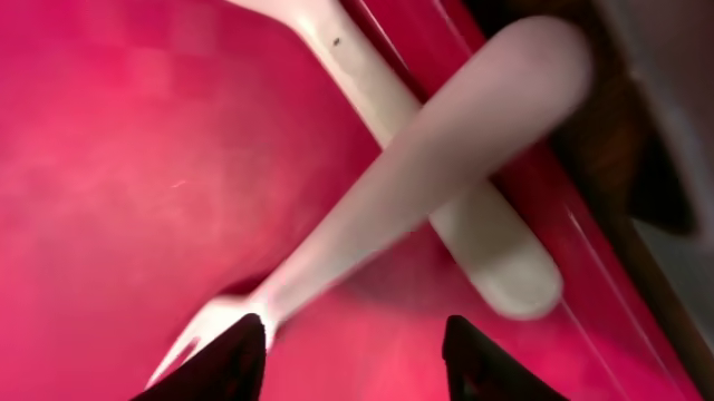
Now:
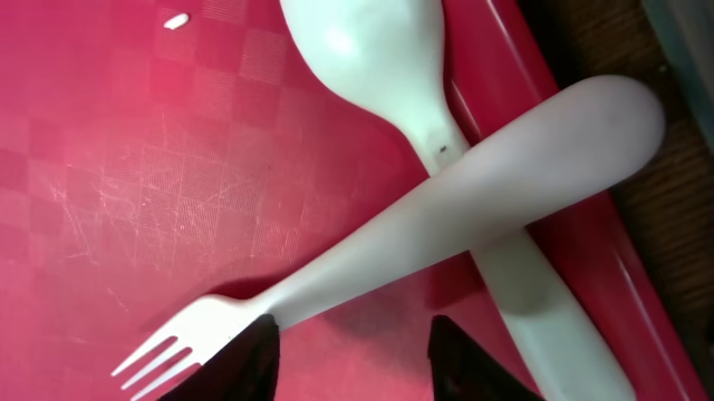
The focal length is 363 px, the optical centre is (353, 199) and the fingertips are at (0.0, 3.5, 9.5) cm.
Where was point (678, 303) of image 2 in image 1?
[601, 182]
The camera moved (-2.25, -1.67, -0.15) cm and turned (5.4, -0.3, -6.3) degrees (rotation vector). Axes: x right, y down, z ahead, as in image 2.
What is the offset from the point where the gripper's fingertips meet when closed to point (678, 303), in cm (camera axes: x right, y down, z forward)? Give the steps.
Same point in image 1: (601, 182)
Lens distortion: small
Without the rotation = (601, 182) rotated by (-5.4, 0.3, 6.3) degrees = (603, 244)
Disparity in x = 603 - 678 = -75 px
Pixels from centre = 603 - 353 = 250 px
Depth = (focal length × move right - pixels from centre × move ahead) / disparity = (363 × (-2.25) - 250 × (-0.15)) / (-75) = (-816.75 - (-37.5)) / (-75) = -779.25 / (-75) = 10.4 cm
Right of the camera = (x - centre x) × depth / focal length = (678 - 353) × 10.4 / 363 = 9.3 cm
Down from the camera = (y - centre y) × depth / focal length = (303 - 199) × 10.4 / 363 = 3.0 cm
From the fingertips = (right, down, depth) - fingertips = (9.3, 3.0, 10.4) - (0.0, 3.5, 9.5) = (9.3, -0.5, 0.9) cm
Would the fingertips close on that exact spot? no
